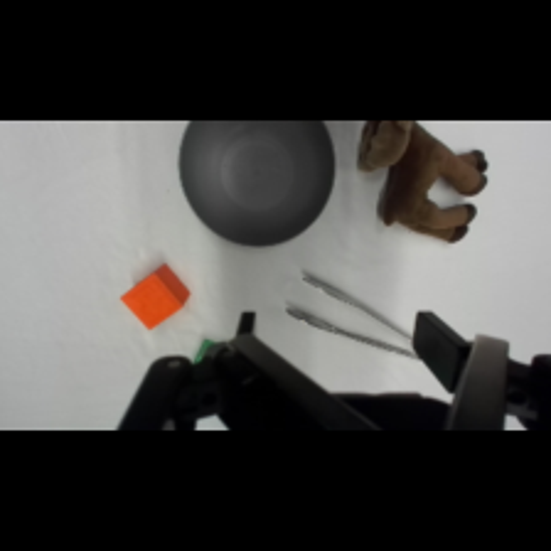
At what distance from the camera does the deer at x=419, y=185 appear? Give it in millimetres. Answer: 364
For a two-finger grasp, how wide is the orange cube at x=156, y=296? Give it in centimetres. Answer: 6.7
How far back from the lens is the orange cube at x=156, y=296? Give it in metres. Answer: 0.377
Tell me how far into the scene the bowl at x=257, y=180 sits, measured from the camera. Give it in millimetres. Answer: 393
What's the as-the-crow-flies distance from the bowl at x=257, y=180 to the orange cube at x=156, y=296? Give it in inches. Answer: 7.8
